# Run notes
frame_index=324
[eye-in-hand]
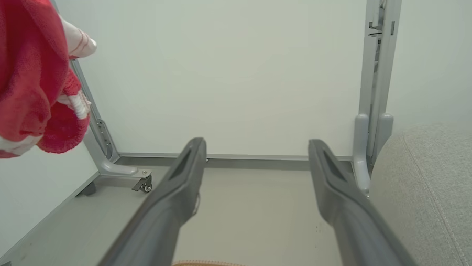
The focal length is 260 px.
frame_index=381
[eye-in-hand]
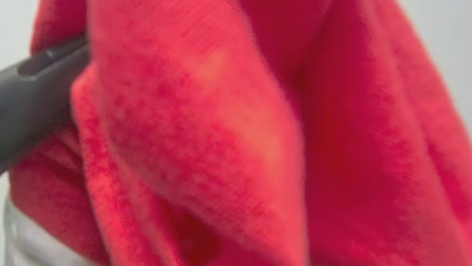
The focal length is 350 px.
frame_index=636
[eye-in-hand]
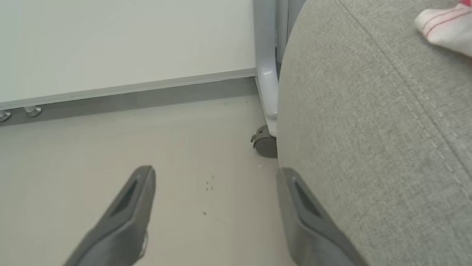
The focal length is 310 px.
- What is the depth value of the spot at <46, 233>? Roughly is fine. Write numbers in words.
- Forty-nine centimetres
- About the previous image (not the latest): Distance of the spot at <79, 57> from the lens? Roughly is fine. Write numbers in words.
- Nine centimetres
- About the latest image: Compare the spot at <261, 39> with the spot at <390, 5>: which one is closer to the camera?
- The spot at <390, 5>
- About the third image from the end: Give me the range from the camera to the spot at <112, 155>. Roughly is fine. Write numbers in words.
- One hundred ten centimetres
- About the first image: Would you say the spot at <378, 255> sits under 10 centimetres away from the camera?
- Yes
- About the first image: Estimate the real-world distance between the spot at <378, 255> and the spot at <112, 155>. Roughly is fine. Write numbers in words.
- One hundred seventeen centimetres
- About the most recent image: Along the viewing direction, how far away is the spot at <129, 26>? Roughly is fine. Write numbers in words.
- Fifty-nine centimetres
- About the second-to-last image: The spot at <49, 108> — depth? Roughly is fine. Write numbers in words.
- Eight centimetres
